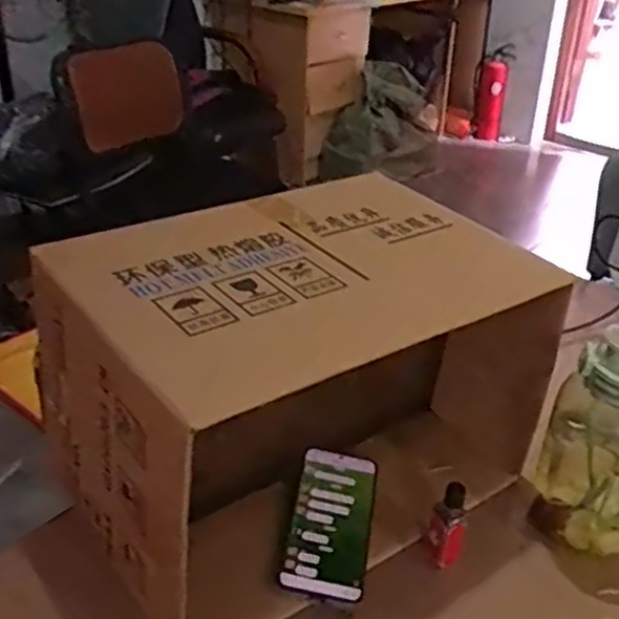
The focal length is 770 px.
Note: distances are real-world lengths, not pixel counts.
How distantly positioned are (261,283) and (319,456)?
0.214m

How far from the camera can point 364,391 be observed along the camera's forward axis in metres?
0.729

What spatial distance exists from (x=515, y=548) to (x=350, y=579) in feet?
0.553

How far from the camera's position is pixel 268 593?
2.144 feet

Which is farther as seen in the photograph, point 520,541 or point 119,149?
point 119,149

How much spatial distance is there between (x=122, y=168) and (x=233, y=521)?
182.9 centimetres

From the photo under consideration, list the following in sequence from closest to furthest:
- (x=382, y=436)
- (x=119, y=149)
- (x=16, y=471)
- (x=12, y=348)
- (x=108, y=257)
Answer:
(x=108, y=257), (x=382, y=436), (x=12, y=348), (x=16, y=471), (x=119, y=149)

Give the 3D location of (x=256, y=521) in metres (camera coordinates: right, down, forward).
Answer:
(-0.047, 0.190, 0.693)

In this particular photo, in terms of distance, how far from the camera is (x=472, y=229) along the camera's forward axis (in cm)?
74.8

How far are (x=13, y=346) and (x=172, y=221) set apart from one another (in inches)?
16.55

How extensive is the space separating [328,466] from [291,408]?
0.275ft

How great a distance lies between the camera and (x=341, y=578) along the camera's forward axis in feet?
2.173

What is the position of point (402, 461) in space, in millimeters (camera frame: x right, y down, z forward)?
(95, 155, 787)

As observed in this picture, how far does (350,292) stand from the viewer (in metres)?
0.634

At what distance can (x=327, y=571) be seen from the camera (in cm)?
66.6

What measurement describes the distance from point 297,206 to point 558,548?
410mm

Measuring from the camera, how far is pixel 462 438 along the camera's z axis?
79.4cm

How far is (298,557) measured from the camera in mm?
671

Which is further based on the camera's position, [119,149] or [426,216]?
[119,149]

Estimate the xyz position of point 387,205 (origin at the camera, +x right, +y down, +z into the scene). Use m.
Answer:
(0.079, -0.105, 0.775)

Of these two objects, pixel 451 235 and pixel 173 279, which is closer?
pixel 173 279

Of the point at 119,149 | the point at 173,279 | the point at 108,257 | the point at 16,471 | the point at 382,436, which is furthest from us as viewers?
the point at 119,149

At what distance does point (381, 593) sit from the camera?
26.19 inches
